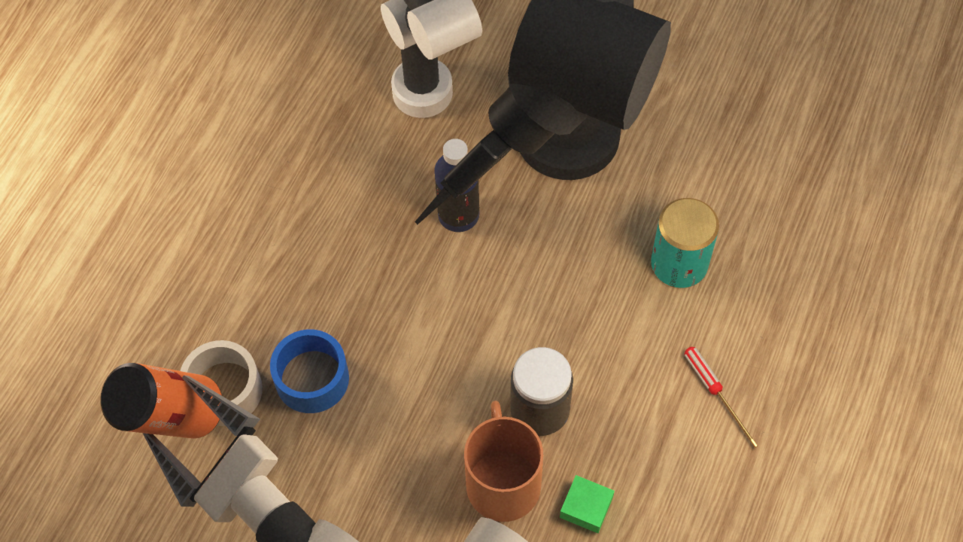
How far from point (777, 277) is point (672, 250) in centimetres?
17.4

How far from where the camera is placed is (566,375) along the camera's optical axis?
5.426ft

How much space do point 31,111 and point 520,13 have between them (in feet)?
2.282

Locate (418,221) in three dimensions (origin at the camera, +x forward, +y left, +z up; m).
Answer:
(1.425, 0.063, 0.049)

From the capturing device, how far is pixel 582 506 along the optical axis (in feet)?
5.487

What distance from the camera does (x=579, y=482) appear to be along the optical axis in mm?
1686

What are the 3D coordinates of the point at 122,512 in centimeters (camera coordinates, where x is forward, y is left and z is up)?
(170.2, 42.8, -28.8)

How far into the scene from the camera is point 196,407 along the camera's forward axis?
1.427 m

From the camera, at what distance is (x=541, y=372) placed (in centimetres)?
165.6

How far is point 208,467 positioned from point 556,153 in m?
0.604

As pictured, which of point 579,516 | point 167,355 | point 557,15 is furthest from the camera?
point 167,355

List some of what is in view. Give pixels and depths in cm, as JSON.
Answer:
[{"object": "screwdriver", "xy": [711, 382], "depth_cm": 175.0}, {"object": "jar", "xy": [542, 390], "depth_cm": 164.5}]

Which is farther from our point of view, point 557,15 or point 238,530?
point 238,530

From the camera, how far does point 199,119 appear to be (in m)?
1.959

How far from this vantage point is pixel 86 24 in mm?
2036

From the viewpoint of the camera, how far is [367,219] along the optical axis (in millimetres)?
1883

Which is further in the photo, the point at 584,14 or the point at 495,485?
the point at 495,485

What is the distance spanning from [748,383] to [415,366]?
41.4 cm
